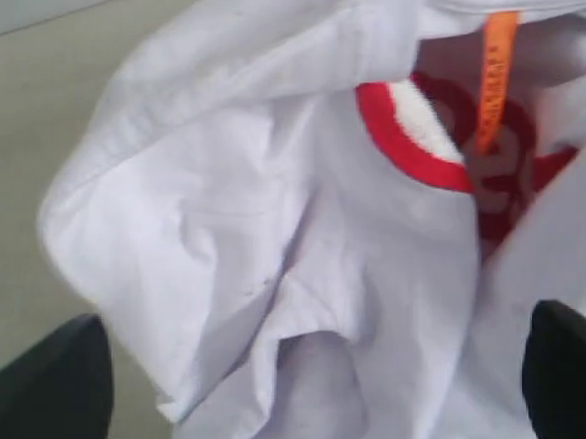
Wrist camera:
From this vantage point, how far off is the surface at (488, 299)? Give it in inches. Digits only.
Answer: 8.9
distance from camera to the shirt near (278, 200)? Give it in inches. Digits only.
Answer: 9.7
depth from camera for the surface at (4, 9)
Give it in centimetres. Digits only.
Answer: 49.4
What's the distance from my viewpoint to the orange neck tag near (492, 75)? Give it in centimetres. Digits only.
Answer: 23.2
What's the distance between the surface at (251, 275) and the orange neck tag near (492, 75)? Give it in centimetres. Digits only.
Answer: 12.4
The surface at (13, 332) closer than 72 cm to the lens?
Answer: yep
